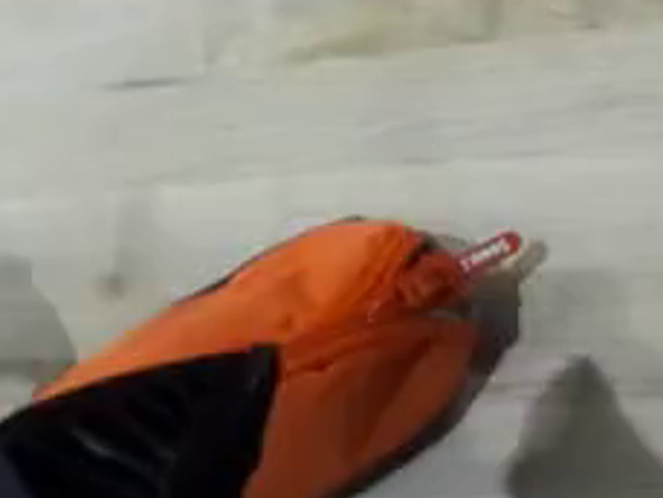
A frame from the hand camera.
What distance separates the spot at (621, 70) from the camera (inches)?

15.0 inches.

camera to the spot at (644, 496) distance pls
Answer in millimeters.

350 millimeters or so.

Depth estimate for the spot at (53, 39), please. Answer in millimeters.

Roughly 481 millimeters from the viewpoint.

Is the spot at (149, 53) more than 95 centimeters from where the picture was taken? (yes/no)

no

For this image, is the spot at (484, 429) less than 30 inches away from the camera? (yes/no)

yes

